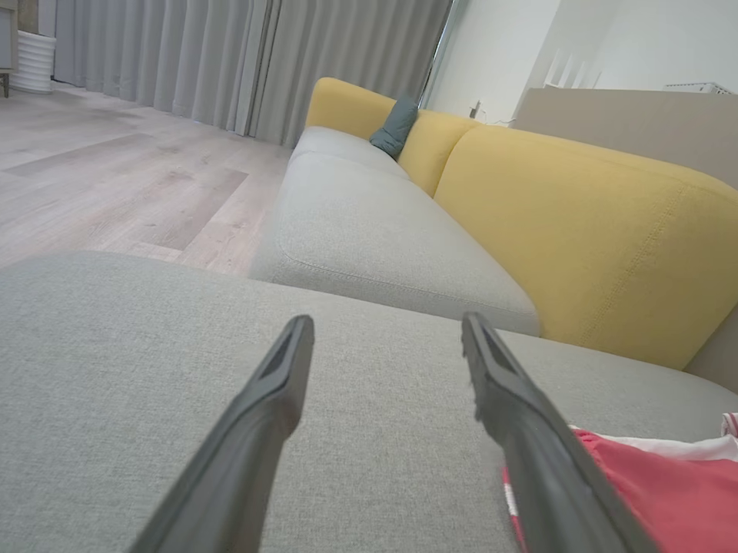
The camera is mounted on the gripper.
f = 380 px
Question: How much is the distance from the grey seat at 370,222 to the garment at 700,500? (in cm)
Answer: 66.3 cm

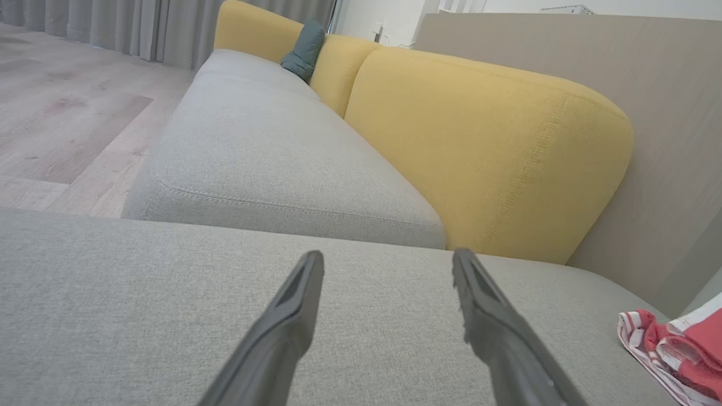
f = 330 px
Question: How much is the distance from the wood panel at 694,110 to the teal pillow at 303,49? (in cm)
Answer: 210.0 cm

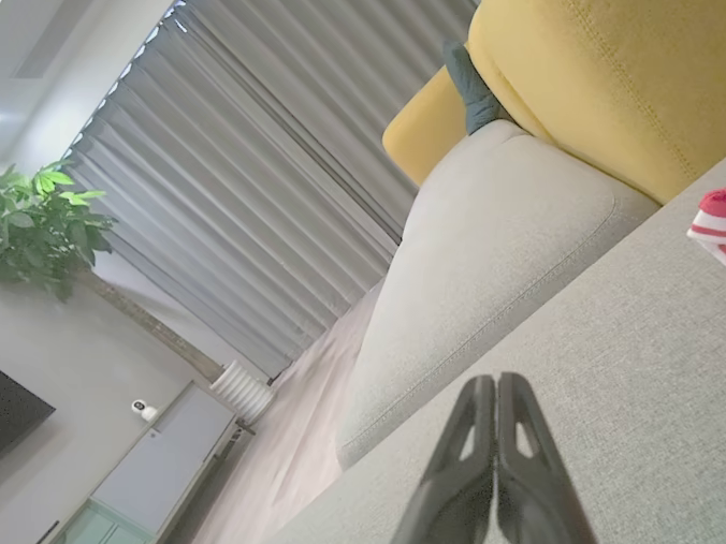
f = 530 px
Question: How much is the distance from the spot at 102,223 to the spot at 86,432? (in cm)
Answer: 124.3 cm

